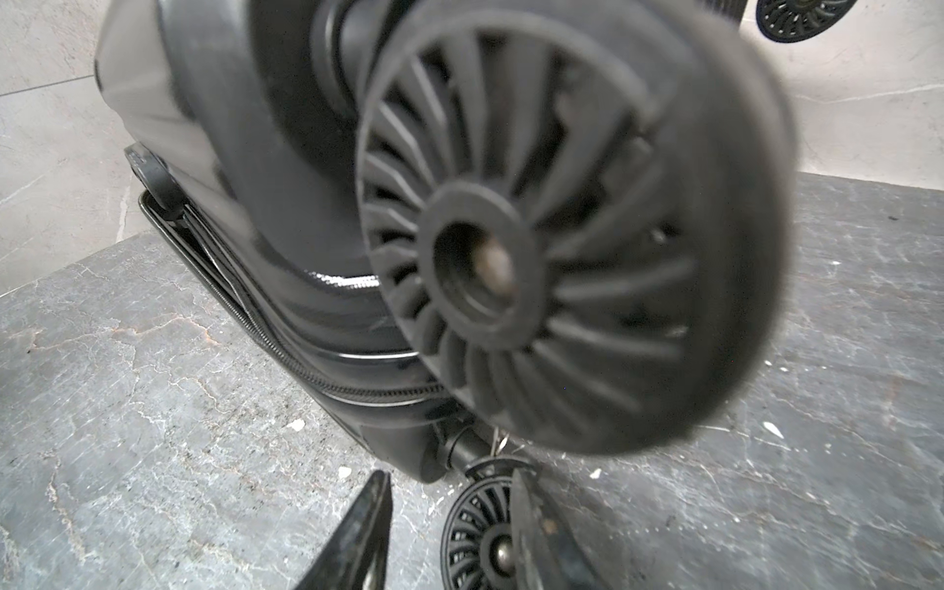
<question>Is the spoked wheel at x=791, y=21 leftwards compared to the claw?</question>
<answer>no</answer>
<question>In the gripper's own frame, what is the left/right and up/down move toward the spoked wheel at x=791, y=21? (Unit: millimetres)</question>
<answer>252 millimetres to the right, then 150 millimetres up.</answer>
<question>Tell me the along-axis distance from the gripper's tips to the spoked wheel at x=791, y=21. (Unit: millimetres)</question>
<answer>Approx. 252 millimetres.</answer>
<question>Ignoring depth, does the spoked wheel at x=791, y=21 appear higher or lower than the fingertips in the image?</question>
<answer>Higher.</answer>
